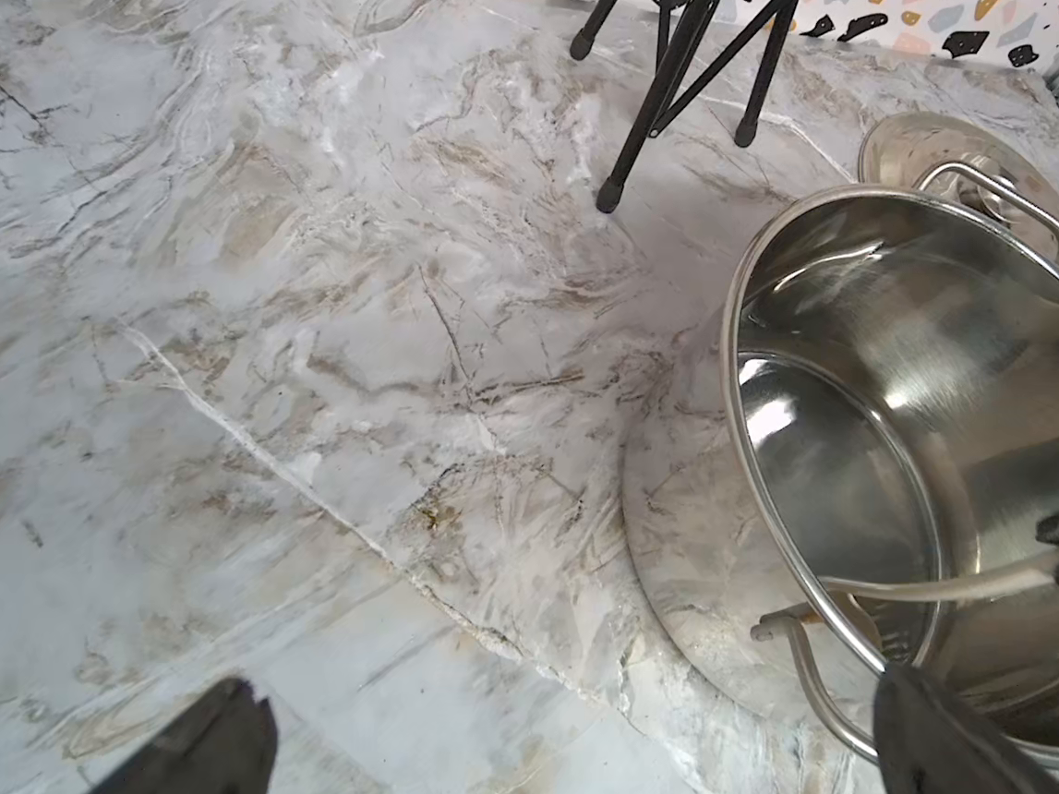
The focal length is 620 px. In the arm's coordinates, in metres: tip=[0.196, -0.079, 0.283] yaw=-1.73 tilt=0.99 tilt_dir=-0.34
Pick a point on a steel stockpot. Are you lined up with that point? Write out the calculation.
Steel stockpot: at (897, 352)
Spot straight below the gripper: (437, 710)
Gap right in the image ≈ 0.293 m
Gap up in the image ≈ 0.208 m
Image right, in the arm's axes = (cos(yaw), sin(yaw)) = (cos(-1.73), sin(-1.73)) = (-0.159, -0.987)
Image up, in the arm's axes = (-sin(yaw), cos(yaw)) = (0.987, -0.159)
Move = gap right * image right + gap up * image up = 0.293 * (-0.159, -0.987) + 0.208 * (0.987, -0.159) = (0.159, -0.322) m
New position = tip + move = (0.196, -0.079) + (0.159, -0.322) = (0.355, -0.401) m
Distance to move = sqrt(0.159^2 + (-0.322)^2) = 0.359 m
Lined up (within 0.02 m)? 0.359 >= 0.02, so no
